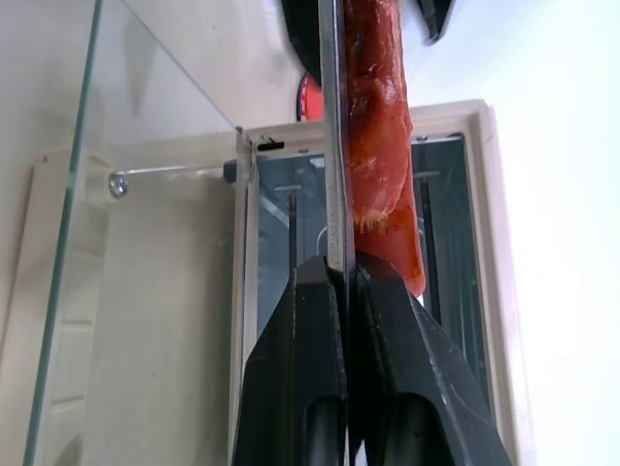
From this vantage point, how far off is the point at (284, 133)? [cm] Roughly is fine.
28
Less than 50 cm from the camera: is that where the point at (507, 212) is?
yes
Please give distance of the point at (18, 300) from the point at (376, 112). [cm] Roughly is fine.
14
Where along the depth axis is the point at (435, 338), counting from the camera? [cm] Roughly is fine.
7
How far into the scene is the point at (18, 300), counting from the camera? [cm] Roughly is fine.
15
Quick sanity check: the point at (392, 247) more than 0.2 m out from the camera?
no
